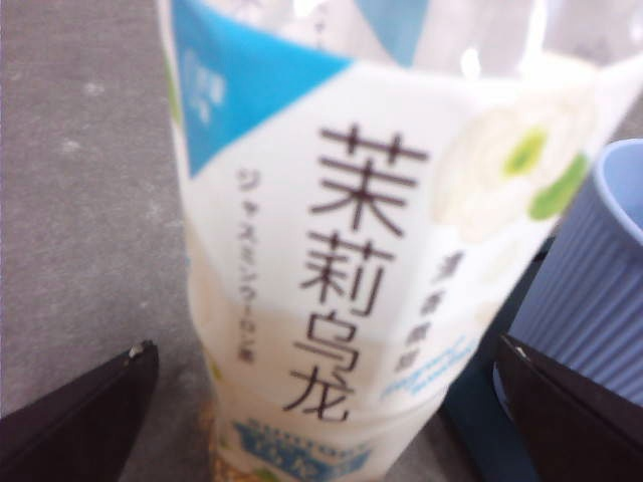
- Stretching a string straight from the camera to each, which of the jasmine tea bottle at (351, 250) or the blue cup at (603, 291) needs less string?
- the jasmine tea bottle
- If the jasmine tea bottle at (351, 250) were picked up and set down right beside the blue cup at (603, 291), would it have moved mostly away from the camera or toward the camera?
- away from the camera
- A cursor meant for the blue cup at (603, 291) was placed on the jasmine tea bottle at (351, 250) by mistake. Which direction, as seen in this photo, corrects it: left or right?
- right
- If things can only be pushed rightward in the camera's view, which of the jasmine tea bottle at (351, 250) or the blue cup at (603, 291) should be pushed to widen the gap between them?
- the blue cup
